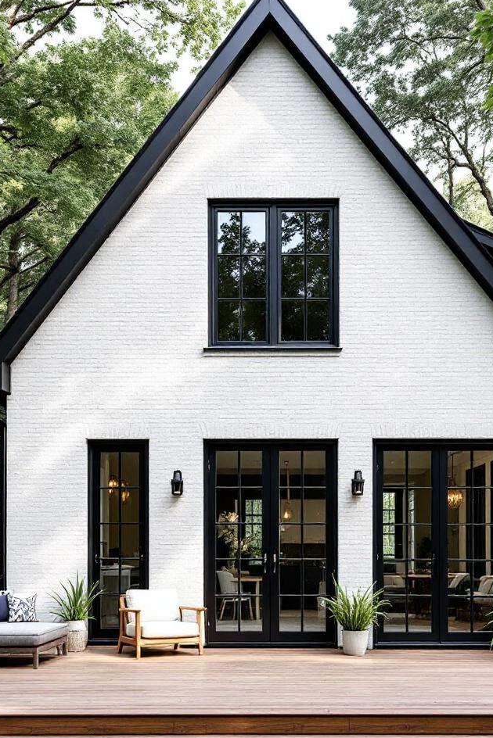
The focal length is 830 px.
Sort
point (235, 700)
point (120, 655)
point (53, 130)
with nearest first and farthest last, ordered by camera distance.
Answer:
point (235, 700) → point (120, 655) → point (53, 130)

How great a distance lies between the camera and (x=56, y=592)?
31.2 ft

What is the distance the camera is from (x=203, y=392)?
956cm

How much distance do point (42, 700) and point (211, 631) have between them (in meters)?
3.03

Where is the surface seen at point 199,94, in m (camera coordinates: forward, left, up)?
(9.40, 0.53, 3.15)

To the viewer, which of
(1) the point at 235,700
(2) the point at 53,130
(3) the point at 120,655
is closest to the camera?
(1) the point at 235,700

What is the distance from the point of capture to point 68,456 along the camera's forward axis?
9.57 metres

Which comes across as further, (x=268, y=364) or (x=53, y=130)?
(x=53, y=130)

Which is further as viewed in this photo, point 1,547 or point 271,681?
point 1,547

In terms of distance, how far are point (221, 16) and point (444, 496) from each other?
473 inches

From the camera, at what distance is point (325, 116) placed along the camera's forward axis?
965cm

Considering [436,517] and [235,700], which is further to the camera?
[436,517]

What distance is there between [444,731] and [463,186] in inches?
721

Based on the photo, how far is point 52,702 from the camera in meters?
6.68

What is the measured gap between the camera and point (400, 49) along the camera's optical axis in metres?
17.3

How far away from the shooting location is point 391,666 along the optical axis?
8.35m

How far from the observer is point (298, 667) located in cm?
829

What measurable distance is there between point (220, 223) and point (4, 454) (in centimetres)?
366

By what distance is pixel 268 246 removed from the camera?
9.65 meters

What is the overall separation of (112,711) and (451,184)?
15.9 meters

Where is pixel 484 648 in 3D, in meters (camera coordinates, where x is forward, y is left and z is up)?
(9.43, -2.70, -3.17)

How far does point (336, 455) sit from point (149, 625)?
2773mm

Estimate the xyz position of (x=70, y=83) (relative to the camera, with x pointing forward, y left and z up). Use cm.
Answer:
(1545, 332, 538)
